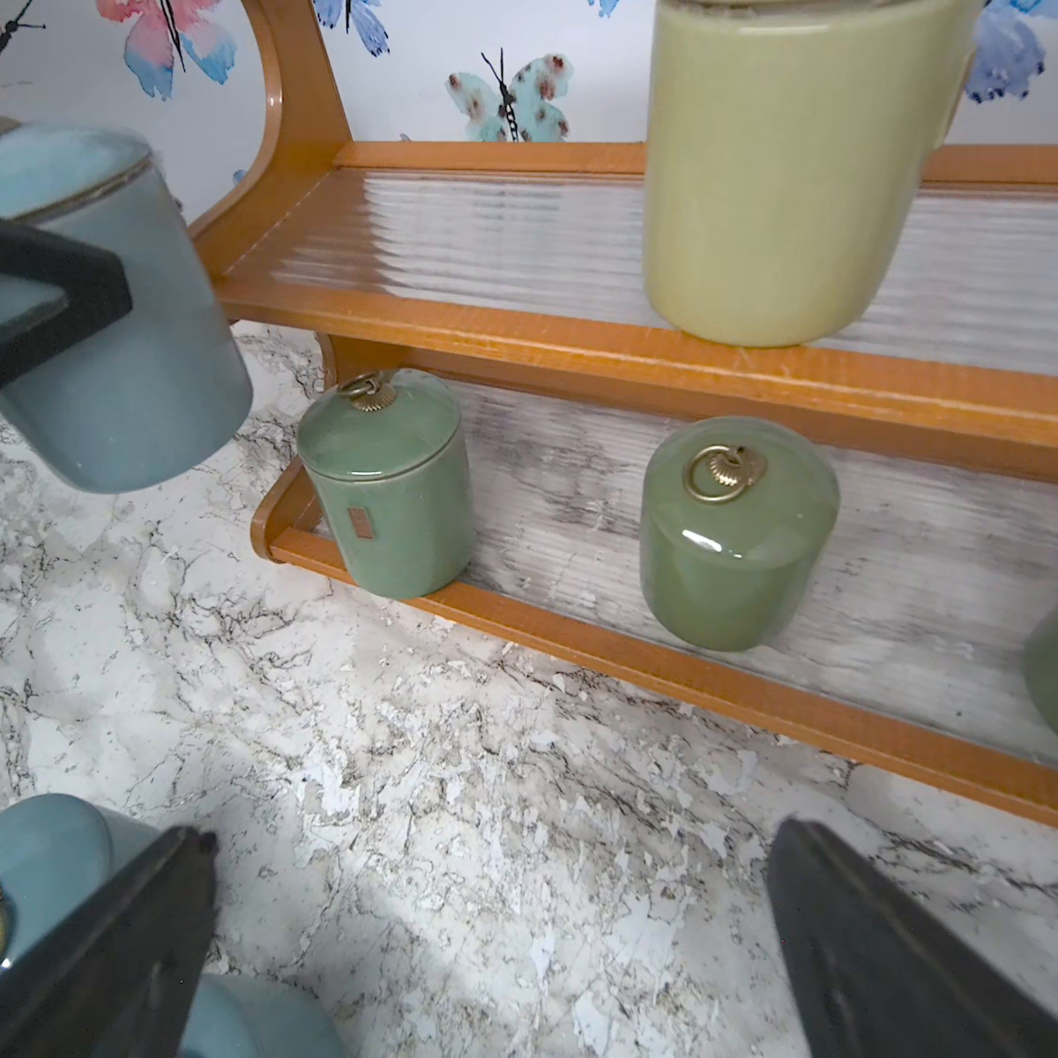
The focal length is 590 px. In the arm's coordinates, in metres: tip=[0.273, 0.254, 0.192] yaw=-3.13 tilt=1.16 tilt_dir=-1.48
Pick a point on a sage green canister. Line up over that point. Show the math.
Sage green canister: at (741, 487)
Going straight down, the gripper lands at: (554, 976)
Offset right in the picture ≈ 0.088 m
Offset up in the picture ≈ 0.135 m
Picture right, in the arm's axes = (cos(yaw), sin(yaw)) = (cos(-3.13), sin(-3.13)) = (-1.000, -0.012)
Picture up, in the arm's axes = (-sin(yaw), cos(yaw)) = (0.012, -1.000)
Move = offset right × picture right + offset up × picture up = 0.088 × (-1.000, -0.012) + 0.135 × (0.012, -1.000) = (-0.086, -0.136) m
Target = tip + move = (0.273, 0.254) + (-0.086, -0.136) = (0.187, 0.118) m
Distance to move = √((-0.086)² + (-0.136)²) = 0.161 m
Already lined up (within 0.02 m)? 0.161 ≥ 0.02, so no
